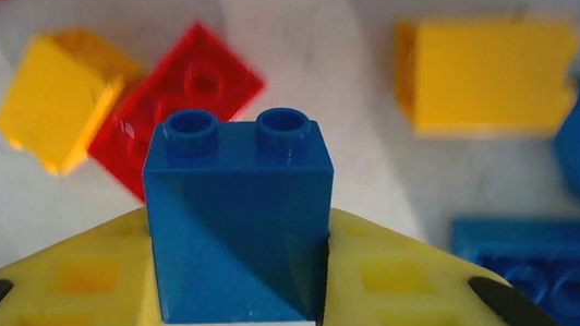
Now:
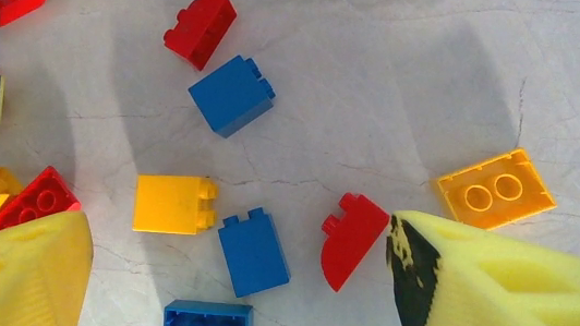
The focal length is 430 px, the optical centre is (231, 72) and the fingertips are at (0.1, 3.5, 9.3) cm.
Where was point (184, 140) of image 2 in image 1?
out of view
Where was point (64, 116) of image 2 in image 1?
out of view
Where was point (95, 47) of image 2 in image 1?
out of view
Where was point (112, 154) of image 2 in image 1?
out of view
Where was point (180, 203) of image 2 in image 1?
[526, 76]
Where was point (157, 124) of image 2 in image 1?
out of view
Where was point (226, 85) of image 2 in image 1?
out of view
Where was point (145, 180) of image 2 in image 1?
[437, 36]
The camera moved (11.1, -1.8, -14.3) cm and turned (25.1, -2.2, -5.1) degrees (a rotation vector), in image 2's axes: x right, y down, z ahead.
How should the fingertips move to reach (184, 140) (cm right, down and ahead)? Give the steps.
Same point in image 1: out of view, so can't triangulate
Depth ≈ 28.5 cm
Right of the camera = (x - centre x) × depth / focal length = (184 - 231) × 28.5 / 430 = -3.1 cm
Down from the camera = (y - centre y) × depth / focal length = (140 - 72) × 28.5 / 430 = 4.5 cm
From the fingertips = (right, down, depth) - fingertips = (-3.1, 4.5, 28.5) - (0.1, 3.5, 9.3) = (-3.2, 1.0, 19.2) cm
Between the fingers? no
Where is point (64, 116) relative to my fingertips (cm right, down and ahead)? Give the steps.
Same point in image 1: out of view, so can't triangulate
Depth ≈ 30.9 cm
Right of the camera = (x - centre x) × depth / focal length = (64 - 231) × 30.9 / 430 = -12.0 cm
Down from the camera = (y - centre y) × depth / focal length = (116 - 72) × 30.9 / 430 = 3.2 cm
From the fingertips = (right, down, depth) - fingertips = (-12.0, 3.2, 30.9) - (0.1, 3.5, 9.3) = (-12.1, -0.3, 21.6) cm
Between the fingers? no
